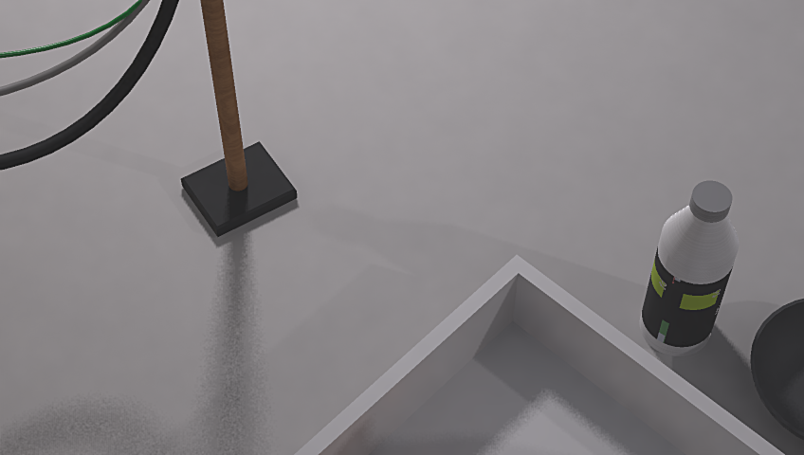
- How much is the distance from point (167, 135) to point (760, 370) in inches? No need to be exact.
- 23 inches
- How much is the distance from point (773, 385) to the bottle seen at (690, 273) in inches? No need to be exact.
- 6 inches
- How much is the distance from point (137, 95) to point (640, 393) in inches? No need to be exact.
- 22 inches
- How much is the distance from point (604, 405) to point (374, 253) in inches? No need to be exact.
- 10 inches
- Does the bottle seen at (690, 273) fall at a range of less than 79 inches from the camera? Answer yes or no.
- yes
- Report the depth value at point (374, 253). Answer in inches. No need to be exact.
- 50 inches
